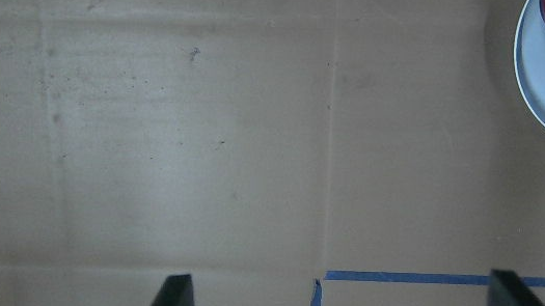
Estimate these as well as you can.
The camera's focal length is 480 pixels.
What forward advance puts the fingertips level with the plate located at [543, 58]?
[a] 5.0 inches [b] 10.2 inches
[b] 10.2 inches
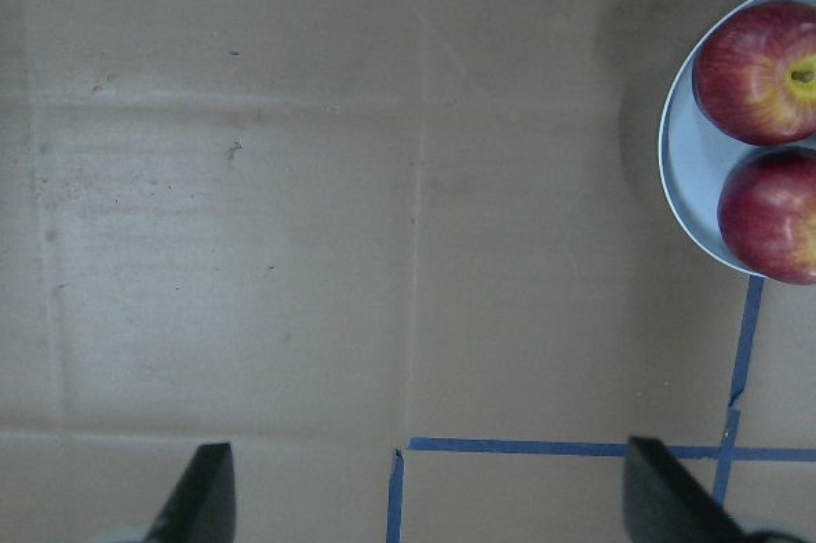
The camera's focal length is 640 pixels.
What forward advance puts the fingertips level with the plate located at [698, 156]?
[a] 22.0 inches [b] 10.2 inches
[b] 10.2 inches
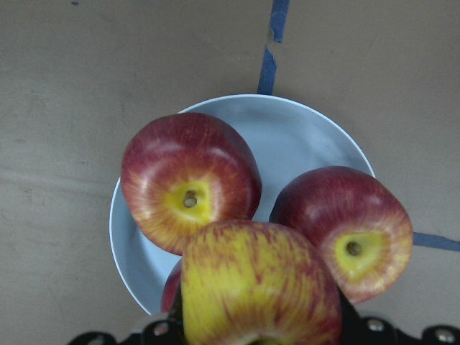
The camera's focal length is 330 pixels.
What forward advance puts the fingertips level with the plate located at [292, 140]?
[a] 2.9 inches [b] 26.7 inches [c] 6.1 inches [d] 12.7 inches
[a] 2.9 inches
